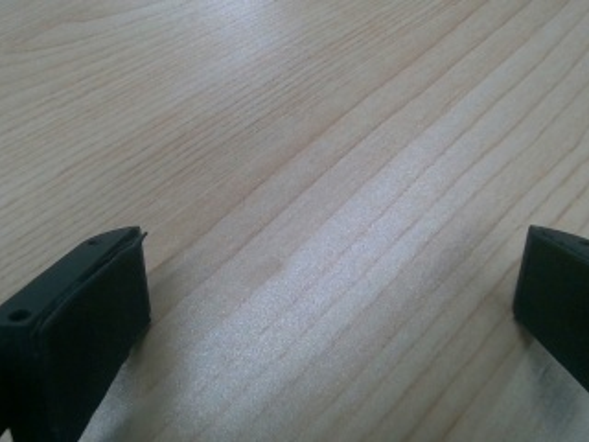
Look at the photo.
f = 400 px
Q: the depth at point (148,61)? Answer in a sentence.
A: I'd estimate 5.3 in.
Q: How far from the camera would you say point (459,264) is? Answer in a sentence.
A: I'd estimate 4.1 in.
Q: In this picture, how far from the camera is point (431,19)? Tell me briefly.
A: Looks like 5.8 in.
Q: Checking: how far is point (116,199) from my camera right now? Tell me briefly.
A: Around 4.4 in.
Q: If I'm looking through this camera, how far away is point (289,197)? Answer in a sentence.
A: It's about 4.4 in away.
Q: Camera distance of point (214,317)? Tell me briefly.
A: 3.8 in or so.
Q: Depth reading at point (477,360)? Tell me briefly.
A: About 3.7 in.
